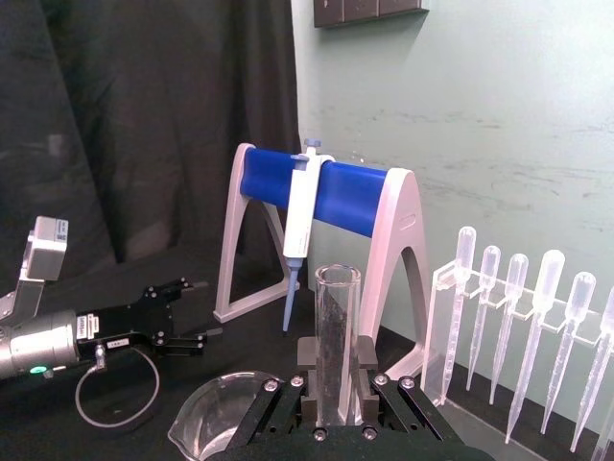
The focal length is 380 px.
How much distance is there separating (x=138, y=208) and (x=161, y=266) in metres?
0.136

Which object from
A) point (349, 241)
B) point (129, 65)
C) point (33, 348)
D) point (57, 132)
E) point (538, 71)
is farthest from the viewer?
point (349, 241)

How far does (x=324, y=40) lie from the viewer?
33.66 inches

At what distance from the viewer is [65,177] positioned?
2.301 ft

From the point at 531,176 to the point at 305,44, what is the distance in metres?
0.580

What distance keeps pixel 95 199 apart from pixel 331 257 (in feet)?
1.991

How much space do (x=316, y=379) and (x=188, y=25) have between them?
32.51 inches

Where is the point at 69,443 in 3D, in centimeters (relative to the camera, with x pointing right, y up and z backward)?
(-25.8, -23.0, -40.7)

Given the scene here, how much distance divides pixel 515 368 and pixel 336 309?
793 millimetres

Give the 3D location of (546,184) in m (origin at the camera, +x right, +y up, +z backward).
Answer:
(0.404, 0.078, -0.631)

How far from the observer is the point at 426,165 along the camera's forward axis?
0.780m

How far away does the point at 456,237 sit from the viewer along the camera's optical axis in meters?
0.784

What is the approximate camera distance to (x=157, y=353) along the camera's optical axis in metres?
0.418

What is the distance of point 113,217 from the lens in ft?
2.576

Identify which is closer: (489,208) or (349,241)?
(489,208)

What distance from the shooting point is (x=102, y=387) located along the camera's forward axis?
477 millimetres

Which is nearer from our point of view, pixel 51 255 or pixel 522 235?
pixel 51 255

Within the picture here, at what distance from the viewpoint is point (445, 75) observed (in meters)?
0.694

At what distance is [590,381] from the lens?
0.297 meters

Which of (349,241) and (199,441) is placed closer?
(199,441)

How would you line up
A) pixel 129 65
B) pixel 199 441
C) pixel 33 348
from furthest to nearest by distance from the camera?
pixel 129 65 → pixel 33 348 → pixel 199 441

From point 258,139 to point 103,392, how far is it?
0.618 meters

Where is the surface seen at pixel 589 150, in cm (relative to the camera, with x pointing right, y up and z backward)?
(43.4, 12.4, -57.4)
